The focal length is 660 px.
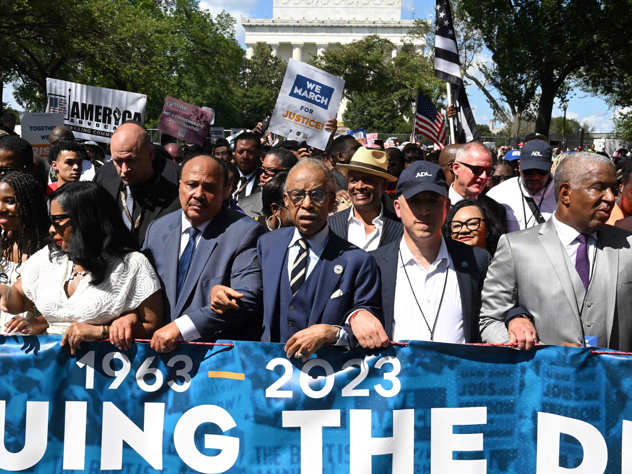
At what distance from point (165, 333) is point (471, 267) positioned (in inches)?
64.5

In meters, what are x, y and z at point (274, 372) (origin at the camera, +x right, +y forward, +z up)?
(-0.20, 3.21, -0.66)

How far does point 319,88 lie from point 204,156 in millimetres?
4460

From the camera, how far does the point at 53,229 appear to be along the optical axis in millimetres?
3542

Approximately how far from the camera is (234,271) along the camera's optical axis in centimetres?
364

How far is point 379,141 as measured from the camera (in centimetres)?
2103

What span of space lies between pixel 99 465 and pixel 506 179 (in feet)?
22.7

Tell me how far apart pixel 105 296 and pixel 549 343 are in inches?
89.7

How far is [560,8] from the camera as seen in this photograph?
19071mm

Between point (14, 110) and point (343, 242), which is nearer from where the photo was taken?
point (343, 242)

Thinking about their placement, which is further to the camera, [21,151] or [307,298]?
[21,151]

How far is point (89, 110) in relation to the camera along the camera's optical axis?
28.1 feet

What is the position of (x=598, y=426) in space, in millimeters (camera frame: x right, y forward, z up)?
(1298, 3066, -874)

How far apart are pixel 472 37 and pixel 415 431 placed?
41.6m

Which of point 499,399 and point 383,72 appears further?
point 383,72

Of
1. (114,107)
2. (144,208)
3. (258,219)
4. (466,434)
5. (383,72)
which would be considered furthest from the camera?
(383,72)

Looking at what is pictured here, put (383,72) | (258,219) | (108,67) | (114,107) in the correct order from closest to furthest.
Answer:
(258,219), (114,107), (108,67), (383,72)

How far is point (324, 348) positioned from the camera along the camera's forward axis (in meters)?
3.21

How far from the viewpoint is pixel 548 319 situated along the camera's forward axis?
3373 millimetres

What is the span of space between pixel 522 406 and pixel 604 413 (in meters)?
0.36

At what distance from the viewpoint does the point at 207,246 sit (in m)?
3.73

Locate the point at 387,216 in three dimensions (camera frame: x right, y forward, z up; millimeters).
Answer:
(540, 5023, 158)

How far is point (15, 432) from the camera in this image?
3258 millimetres
